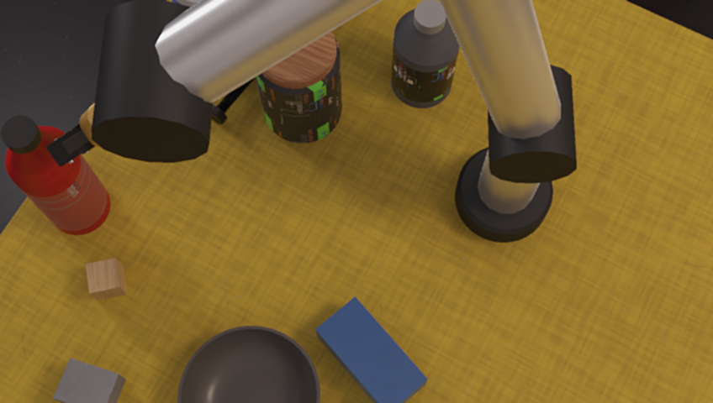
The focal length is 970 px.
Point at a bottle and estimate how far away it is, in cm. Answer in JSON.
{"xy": [424, 56], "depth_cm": 92.5}
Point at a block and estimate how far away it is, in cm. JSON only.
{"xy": [106, 279], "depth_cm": 92.8}
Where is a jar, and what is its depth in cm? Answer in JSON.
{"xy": [303, 92], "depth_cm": 89.4}
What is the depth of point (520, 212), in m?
0.94
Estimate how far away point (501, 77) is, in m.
0.67
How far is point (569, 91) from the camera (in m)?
0.80
